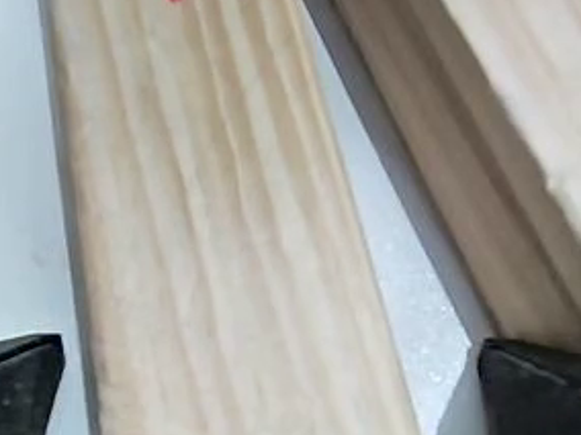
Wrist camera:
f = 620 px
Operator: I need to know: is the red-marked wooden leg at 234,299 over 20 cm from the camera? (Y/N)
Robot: N.
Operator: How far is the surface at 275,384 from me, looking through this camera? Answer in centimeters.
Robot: 8.0 cm.
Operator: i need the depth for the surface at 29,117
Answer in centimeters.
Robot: 12.2 cm.
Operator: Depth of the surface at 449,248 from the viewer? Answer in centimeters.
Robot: 11.2 cm.
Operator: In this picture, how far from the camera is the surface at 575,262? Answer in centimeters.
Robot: 8.9 cm.
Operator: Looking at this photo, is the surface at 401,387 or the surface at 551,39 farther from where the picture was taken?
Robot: The surface at 551,39.
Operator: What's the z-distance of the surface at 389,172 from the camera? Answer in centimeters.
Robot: 11.9 cm.
